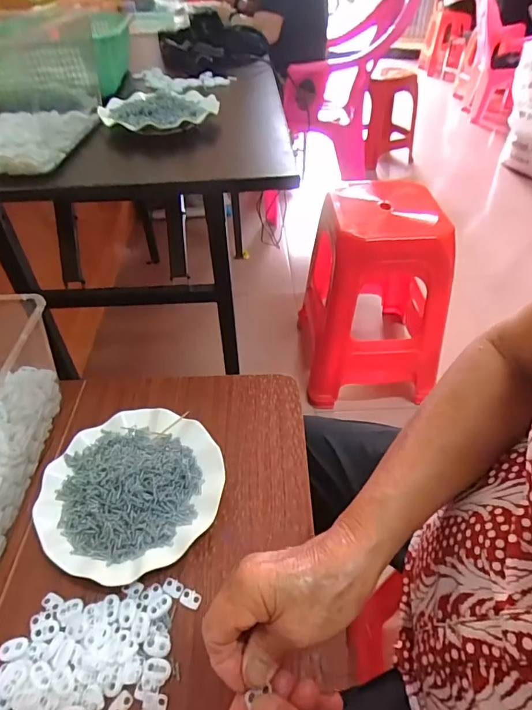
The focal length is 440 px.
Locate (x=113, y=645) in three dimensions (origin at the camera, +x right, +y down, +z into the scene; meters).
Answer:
(-0.125, 0.239, 0.361)

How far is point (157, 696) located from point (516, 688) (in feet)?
0.841

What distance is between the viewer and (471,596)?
0.268 meters

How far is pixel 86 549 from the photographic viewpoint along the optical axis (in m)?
0.408

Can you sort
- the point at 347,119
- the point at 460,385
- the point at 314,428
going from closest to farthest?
the point at 460,385 → the point at 314,428 → the point at 347,119

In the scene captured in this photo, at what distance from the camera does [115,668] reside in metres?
0.347

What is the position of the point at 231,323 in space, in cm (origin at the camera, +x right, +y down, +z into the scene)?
(-6.6, -5.9, 82.8)

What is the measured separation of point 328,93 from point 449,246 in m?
1.536

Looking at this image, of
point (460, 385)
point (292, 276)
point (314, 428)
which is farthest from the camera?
point (292, 276)

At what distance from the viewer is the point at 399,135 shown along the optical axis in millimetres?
2580

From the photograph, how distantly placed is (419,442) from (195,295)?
0.563 metres

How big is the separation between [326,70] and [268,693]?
1.965 metres

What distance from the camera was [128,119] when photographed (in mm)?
662

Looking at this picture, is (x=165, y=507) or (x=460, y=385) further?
(x=165, y=507)

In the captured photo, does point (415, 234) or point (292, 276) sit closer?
point (415, 234)

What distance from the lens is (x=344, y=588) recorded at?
0.259m

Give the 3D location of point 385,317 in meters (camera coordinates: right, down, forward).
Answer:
(0.408, -0.129, 1.500)

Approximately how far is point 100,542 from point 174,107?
0.613 m

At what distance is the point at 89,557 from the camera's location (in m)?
0.403

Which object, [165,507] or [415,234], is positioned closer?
[165,507]

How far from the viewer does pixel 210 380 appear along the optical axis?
58.8 centimetres

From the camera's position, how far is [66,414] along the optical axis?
0.555m

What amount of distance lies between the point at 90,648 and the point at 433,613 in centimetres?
27.3
